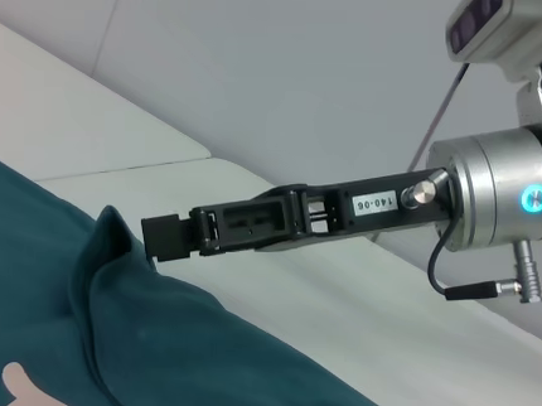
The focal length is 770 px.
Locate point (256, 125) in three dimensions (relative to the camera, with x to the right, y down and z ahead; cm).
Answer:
(-1.6, -8.3, 82.7)

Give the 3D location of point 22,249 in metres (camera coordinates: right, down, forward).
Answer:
(-0.147, 0.027, 0.447)

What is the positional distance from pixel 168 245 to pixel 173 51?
508 millimetres

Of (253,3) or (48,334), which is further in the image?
(253,3)

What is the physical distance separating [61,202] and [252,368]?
0.194 meters

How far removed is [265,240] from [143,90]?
534mm

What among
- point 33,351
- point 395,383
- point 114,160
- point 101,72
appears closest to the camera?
point 33,351

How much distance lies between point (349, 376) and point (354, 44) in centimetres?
38.6

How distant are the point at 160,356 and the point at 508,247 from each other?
1.458 ft

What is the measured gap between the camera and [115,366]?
1.238 ft

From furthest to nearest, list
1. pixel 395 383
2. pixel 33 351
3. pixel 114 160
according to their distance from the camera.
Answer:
pixel 114 160 → pixel 395 383 → pixel 33 351

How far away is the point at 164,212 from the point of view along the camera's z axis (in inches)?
24.06

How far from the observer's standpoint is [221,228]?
381 mm

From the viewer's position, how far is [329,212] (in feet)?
1.275

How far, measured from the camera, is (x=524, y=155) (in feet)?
1.283

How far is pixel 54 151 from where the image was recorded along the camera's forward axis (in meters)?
0.624

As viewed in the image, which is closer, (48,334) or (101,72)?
(48,334)

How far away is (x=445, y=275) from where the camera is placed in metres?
0.771

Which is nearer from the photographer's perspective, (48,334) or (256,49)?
(48,334)

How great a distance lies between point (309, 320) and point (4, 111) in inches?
12.87

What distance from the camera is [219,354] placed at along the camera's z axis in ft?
1.382

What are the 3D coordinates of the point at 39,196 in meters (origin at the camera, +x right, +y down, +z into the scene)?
(-0.160, -0.005, 0.522)

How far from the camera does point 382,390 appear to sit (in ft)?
1.624
